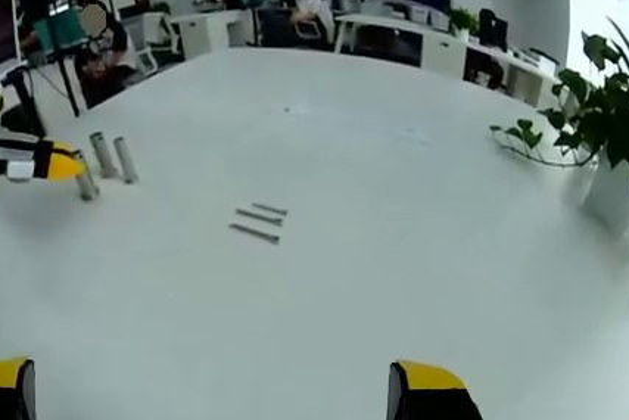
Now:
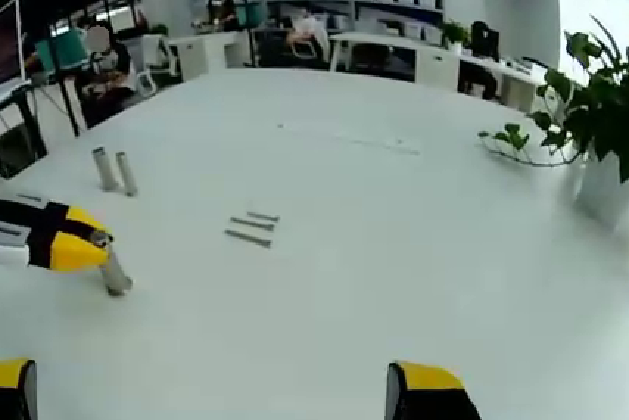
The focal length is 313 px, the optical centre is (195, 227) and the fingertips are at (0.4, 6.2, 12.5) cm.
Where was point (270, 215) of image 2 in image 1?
[277, 208]
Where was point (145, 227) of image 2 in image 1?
[145, 218]
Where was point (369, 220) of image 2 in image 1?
[378, 216]
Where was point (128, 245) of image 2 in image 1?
[128, 236]
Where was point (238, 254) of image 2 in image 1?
[244, 248]
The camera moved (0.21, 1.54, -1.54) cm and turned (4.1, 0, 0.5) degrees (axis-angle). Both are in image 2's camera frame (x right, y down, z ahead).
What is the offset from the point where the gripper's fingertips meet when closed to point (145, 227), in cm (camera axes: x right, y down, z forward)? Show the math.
Same point in image 1: (145, 218)
Lens distortion: small
Corrected for the turn = (145, 218) rotated by (-4.1, 0, -0.5) degrees = (145, 241)
Shift in y = 241 − 227 = 14 px
Pixels from centre = 241 − 227 = 14 px
Depth = (focal length × move down − pixels from centre × move ahead) / shift = (313 × 1.54 − 14 × (-1.54)) / 14 = (482.02 − (-21.56)) / 14 = 503.58 / 14 = 36.0 cm
Right of the camera = (x − centre x) × depth / focal length = (145 − 195) × 36.0 / 313 = -5.8 cm
Down from the camera = (y − centre y) × depth / focal length = (227 − 227) × 36.0 / 313 = 0.0 cm
From the fingertips = (right, down, depth) − fingertips = (-5.8, 0.0, 36.0) − (0.4, 6.2, 12.5) = (-6.2, -6.2, 23.5) cm
If I closed now, would that point be between the fingertips? no
